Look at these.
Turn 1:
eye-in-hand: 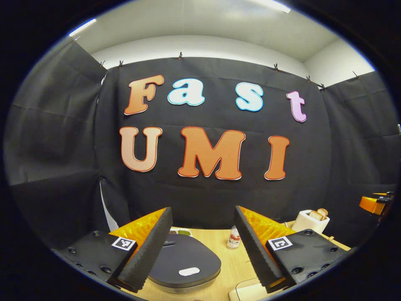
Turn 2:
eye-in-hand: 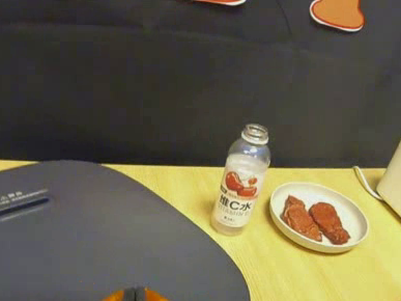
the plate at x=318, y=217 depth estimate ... 556 mm
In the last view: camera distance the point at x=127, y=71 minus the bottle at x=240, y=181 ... 140 mm
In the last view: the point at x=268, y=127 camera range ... 725 mm
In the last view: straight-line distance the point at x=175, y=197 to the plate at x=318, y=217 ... 263 mm
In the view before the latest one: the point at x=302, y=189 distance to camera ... 696 mm
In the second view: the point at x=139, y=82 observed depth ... 615 mm
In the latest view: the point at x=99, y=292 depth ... 161 mm
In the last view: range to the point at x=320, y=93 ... 708 mm
